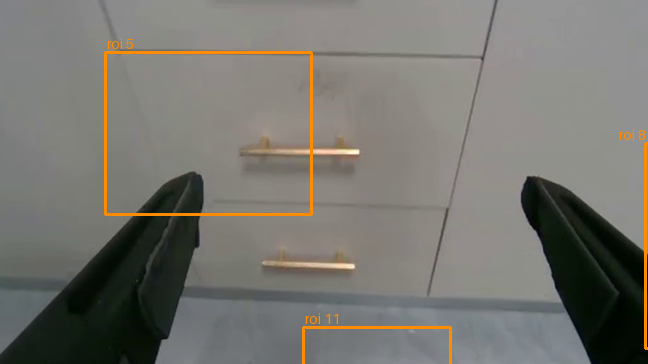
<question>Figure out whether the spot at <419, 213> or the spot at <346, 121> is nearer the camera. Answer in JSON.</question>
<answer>{"answer": "spot at <346, 121>"}</answer>
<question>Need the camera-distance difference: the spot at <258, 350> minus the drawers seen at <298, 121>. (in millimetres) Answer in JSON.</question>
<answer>{"answer_mm": 180}</answer>
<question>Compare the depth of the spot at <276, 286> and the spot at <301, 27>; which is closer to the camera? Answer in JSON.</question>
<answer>{"answer": "spot at <301, 27>"}</answer>
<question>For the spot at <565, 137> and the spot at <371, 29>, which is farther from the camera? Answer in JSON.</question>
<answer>{"answer": "spot at <565, 137>"}</answer>
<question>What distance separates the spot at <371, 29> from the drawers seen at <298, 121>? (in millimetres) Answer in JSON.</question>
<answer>{"answer_mm": 143}</answer>
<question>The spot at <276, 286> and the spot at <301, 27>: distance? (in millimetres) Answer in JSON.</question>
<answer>{"answer_mm": 499}</answer>
